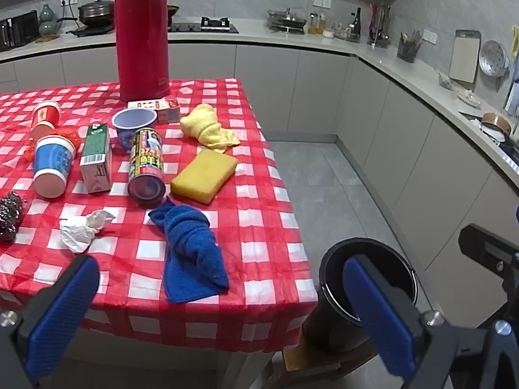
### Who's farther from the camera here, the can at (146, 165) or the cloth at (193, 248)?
The can is deeper.

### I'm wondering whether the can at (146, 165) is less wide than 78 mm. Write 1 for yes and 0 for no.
1

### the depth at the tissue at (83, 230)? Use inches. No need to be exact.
That's 13 in.

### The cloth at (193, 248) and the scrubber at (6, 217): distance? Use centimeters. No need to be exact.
I'd say 26 cm.

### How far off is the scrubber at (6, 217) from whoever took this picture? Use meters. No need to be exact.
Close to 0.31 m.

